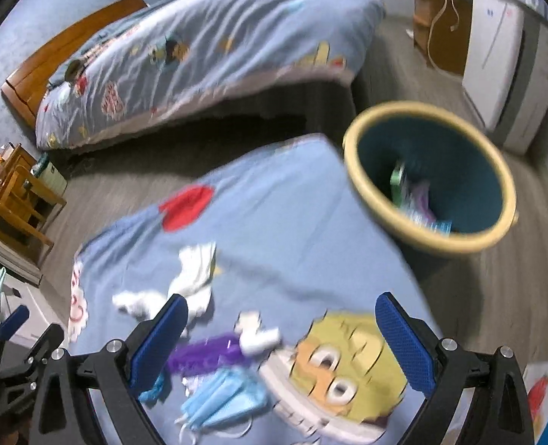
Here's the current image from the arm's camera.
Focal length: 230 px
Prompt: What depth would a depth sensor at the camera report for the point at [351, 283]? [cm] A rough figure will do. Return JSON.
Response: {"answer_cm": 22}

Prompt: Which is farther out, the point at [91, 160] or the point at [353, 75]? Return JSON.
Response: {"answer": "point at [91, 160]"}

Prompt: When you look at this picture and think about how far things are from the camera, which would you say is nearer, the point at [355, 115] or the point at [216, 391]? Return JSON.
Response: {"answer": "point at [216, 391]"}

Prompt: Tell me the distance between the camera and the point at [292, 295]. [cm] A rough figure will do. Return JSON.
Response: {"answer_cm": 23}

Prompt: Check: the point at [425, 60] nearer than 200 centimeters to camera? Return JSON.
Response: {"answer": true}

